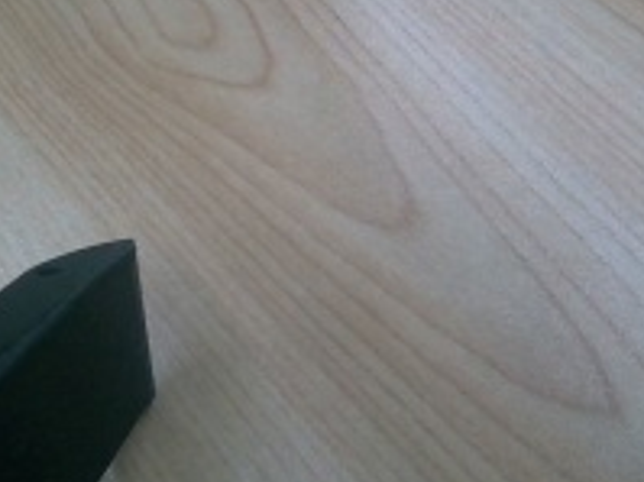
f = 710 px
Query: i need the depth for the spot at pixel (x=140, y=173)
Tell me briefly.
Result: 3.9 inches or so.
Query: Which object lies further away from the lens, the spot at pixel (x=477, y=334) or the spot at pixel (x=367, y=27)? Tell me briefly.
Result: I'd go with the spot at pixel (x=367, y=27).
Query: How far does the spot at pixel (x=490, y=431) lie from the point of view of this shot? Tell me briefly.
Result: It's about 3.2 inches away.
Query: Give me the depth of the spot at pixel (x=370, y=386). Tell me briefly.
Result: It's about 3.3 inches away.
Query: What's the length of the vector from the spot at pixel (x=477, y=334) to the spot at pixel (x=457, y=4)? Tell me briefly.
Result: Close to 2.2 inches.
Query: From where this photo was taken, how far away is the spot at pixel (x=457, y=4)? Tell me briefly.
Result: The spot at pixel (x=457, y=4) sits about 4.3 inches away.
